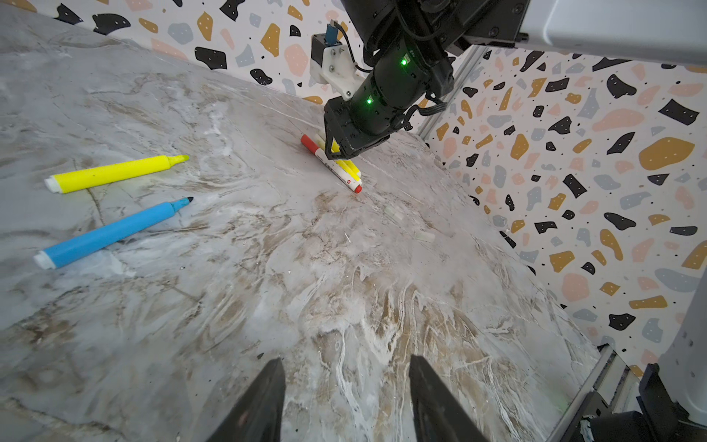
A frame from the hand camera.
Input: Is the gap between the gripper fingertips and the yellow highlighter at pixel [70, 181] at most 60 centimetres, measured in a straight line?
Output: yes
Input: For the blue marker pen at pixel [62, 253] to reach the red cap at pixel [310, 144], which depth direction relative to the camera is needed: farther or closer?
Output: farther
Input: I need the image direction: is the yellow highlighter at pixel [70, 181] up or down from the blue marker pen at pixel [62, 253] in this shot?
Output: up
